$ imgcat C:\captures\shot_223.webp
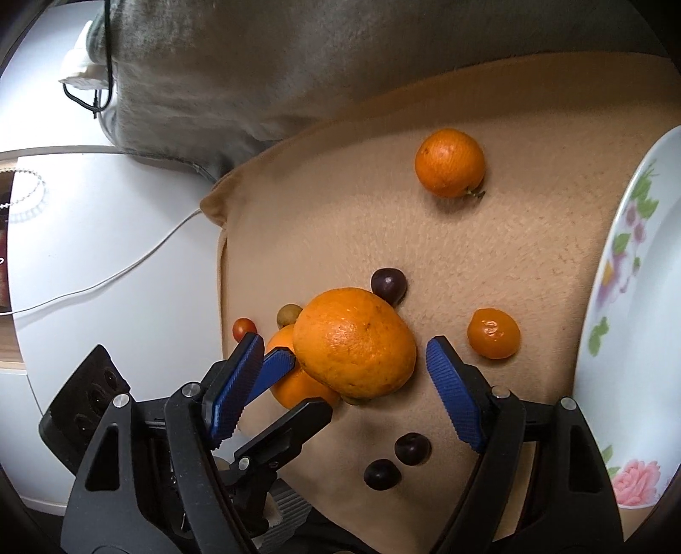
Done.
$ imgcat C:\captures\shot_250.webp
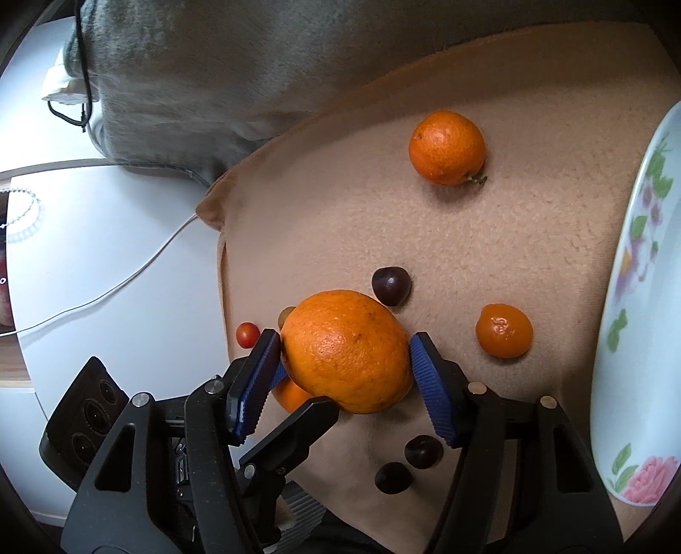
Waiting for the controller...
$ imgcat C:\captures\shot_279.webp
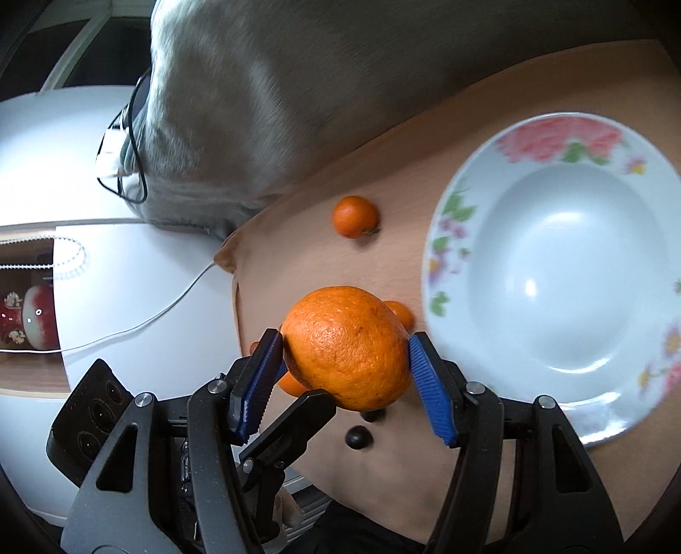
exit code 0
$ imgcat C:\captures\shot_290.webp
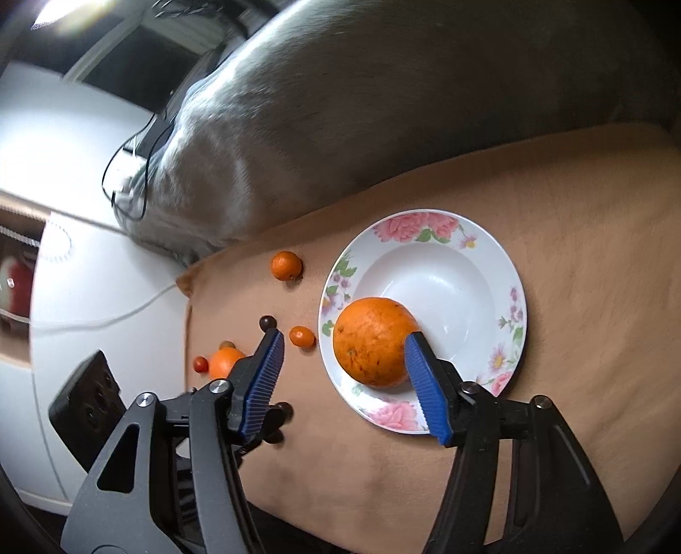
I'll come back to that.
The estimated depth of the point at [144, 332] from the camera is 0.408 metres.
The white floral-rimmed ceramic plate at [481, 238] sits 0.169 metres from the camera.
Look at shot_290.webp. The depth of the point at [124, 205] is 0.282 metres.
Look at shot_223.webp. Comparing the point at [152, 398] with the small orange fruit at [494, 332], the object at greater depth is the point at [152, 398].
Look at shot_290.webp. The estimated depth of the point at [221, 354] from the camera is 0.322 metres.
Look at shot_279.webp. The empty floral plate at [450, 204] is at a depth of 0.138 metres.
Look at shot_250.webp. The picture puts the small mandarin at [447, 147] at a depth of 0.093 metres.
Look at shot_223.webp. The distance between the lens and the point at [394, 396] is 0.163 metres.
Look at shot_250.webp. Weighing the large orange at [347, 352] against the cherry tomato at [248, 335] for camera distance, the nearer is the large orange.
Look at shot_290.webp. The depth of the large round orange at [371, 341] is 0.172 metres.
